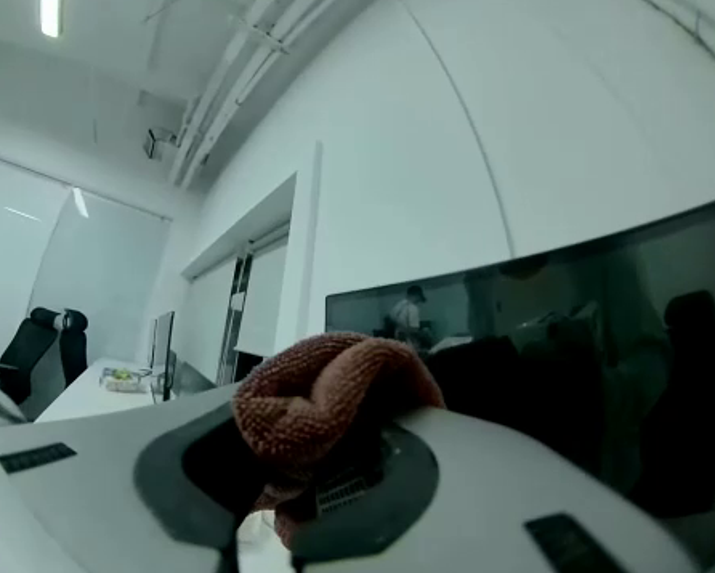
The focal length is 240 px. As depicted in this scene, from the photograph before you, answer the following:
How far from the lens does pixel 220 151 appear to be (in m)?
2.139

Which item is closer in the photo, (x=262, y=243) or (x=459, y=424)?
(x=459, y=424)

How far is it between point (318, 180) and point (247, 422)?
76.7 centimetres

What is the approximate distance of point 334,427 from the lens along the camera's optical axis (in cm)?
7.1

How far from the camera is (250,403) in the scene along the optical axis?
7.1cm

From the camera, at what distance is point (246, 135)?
169.5 centimetres

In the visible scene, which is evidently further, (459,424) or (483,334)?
(483,334)

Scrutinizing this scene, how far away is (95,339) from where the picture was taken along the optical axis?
147.1 centimetres

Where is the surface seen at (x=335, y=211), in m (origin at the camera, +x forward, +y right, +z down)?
(0.637, -0.055, -0.204)

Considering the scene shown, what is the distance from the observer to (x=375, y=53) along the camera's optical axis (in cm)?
67.4

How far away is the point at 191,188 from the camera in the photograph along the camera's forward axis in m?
2.269

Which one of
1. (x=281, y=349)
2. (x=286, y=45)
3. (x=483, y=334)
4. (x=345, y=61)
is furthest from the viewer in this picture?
(x=286, y=45)

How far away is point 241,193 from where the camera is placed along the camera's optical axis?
51.21 inches

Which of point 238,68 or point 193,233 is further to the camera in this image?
point 193,233

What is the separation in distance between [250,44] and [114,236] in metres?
2.240

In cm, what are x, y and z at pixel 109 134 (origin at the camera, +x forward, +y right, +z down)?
(150.2, -273.3, -171.4)

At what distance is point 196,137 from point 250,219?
1.452 metres

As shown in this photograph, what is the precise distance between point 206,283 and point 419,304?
2097 millimetres

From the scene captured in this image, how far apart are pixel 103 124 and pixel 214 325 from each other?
2.830m

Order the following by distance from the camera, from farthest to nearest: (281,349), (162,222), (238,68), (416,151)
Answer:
(162,222)
(238,68)
(281,349)
(416,151)

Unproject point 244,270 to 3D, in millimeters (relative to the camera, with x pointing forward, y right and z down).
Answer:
(1311, -658, -86)

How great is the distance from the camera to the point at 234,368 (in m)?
1.190

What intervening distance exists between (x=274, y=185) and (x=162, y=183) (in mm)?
2289
